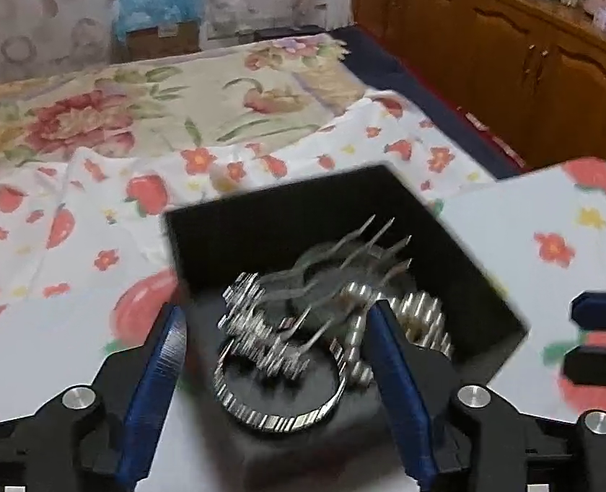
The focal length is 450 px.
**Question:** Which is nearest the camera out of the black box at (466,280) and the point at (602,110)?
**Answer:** black box at (466,280)

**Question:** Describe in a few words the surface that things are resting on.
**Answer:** A white cloth with strawberries and flowers

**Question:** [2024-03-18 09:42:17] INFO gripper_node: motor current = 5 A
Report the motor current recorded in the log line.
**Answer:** The recorded motor current is 5 A.

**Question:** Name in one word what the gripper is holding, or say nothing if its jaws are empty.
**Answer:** Nothing

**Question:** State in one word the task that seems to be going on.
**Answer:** Sorting

